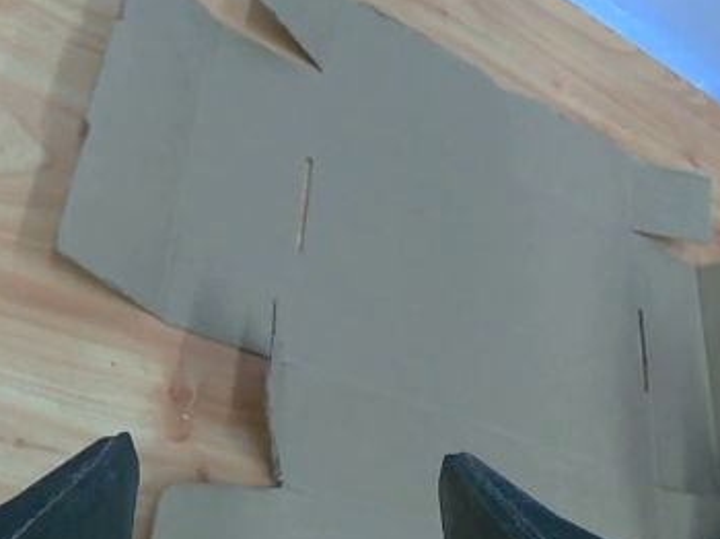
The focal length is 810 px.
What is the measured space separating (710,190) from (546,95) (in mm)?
173

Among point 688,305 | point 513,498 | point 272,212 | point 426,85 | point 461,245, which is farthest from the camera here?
point 688,305

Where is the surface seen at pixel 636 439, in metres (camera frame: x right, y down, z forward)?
(0.168, 0.104, 0.496)

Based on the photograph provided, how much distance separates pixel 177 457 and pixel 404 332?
0.147m

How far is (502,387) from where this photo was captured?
449mm

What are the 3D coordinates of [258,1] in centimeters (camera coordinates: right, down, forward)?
(-5.8, -14.9, 46.5)

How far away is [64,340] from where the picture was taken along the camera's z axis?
31.7 centimetres

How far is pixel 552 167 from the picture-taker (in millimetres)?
562

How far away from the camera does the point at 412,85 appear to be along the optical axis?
0.512 meters

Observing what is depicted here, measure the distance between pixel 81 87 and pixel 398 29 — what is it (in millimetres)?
225

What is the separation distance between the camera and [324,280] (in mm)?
408

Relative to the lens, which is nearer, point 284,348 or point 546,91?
point 284,348

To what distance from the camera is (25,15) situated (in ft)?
1.219

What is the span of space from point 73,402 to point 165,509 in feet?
0.186

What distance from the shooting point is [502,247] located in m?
0.497

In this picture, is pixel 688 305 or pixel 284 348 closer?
pixel 284 348

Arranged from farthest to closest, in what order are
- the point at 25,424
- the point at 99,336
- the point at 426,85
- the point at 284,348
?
1. the point at 426,85
2. the point at 284,348
3. the point at 99,336
4. the point at 25,424

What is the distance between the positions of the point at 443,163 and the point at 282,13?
12.7 centimetres

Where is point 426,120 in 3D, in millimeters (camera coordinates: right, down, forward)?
(39, -89, 506)

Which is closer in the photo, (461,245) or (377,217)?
(377,217)

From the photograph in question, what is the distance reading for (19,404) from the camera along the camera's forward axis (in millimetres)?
296

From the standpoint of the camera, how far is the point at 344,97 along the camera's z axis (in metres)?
0.472

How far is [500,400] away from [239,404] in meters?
0.160
